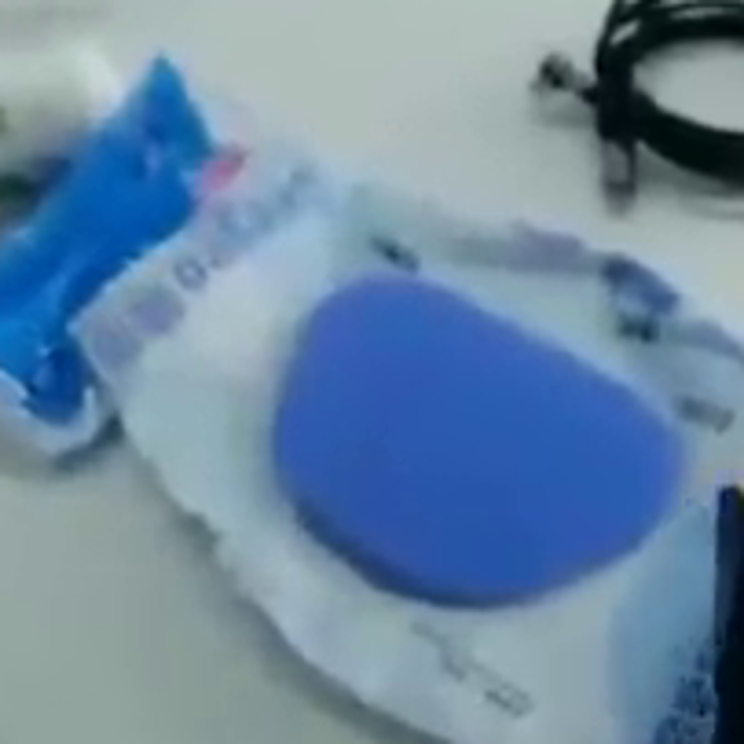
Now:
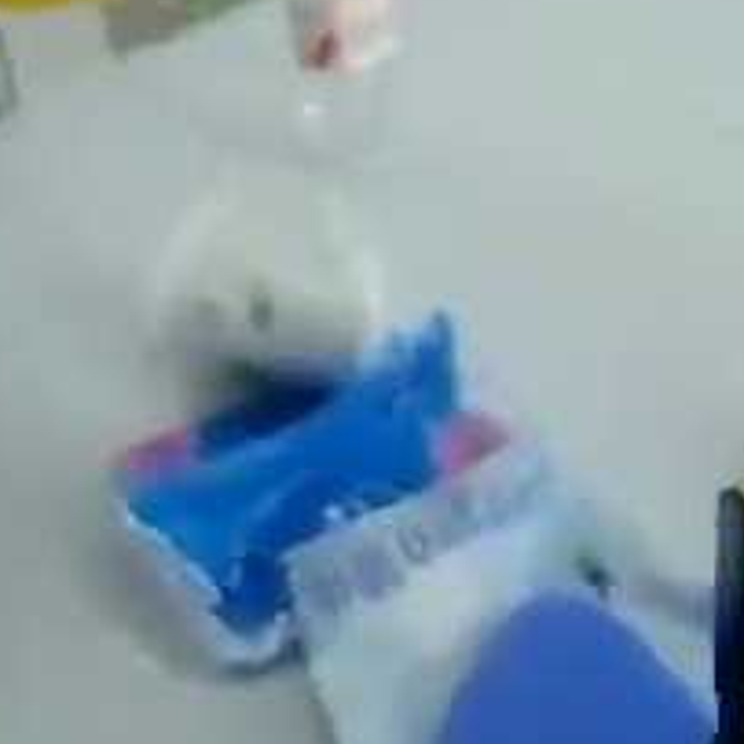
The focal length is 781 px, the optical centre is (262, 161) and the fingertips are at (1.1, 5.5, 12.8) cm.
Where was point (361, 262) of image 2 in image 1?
[80, 47]
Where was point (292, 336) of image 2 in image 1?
[31, 132]
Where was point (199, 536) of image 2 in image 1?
out of view
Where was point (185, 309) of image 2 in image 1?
out of view
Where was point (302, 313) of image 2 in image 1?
[32, 106]
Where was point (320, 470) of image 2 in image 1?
[95, 250]
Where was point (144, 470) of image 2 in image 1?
out of view
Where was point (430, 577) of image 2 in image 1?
[212, 296]
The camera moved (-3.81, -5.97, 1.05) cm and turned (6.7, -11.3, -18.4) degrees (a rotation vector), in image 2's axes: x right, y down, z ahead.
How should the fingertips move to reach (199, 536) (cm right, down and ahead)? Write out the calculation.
Match in image 1: out of view, so can't triangulate
Estimated depth ≈ 22.8 cm
Right of the camera ≈ -2.0 cm
Down from the camera ≈ 12.0 cm
Offset = (right, down, depth) - fingertips = (-2.0, 12.0, 22.8) - (1.1, 5.5, 12.8) = (-3.1, 6.5, 10.0) cm
Between the fingers? no
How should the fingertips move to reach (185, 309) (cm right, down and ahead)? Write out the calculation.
Match in image 1: out of view, so can't triangulate
Estimated depth ≈ 29.4 cm
Right of the camera ≈ -3.0 cm
Down from the camera ≈ 5.7 cm
Offset = (right, down, depth) - fingertips = (-3.0, 5.7, 29.4) - (1.1, 5.5, 12.8) = (-4.1, 0.2, 16.6) cm
Between the fingers? no
